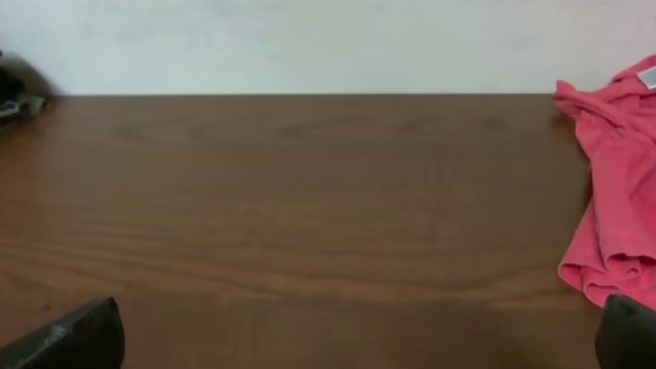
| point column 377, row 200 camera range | 0.419 metres. |
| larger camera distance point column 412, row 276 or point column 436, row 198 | Point column 436, row 198. |
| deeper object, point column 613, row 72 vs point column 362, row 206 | Point column 613, row 72. |
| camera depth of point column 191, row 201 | 0.439 metres. |
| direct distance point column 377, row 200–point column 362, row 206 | 0.015 metres. |
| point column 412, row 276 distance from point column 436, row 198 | 0.097 metres. |
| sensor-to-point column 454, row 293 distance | 0.323 metres. |
